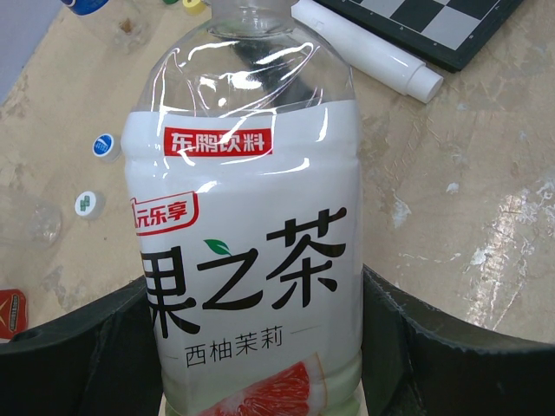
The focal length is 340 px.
Q: Would a ruler show the cap seen at (89, 203) as wider than 1.5 centimetres?
A: Yes
Q: Please tell me the depth of the white tube as seen from the camera. Roughly is fine.
A: The white tube is at a depth of 30 centimetres.
Q: camera to the cap seen at (89, 203) distance pls
Roughly is fine.
A: In this image, the depth of the cap seen at (89, 203) is roughly 37 centimetres.
Q: In this picture, how far from the camera is the bottle seen at (241, 138)? Roughly is fine.
A: The photo places the bottle seen at (241, 138) at a depth of 8 centimetres.
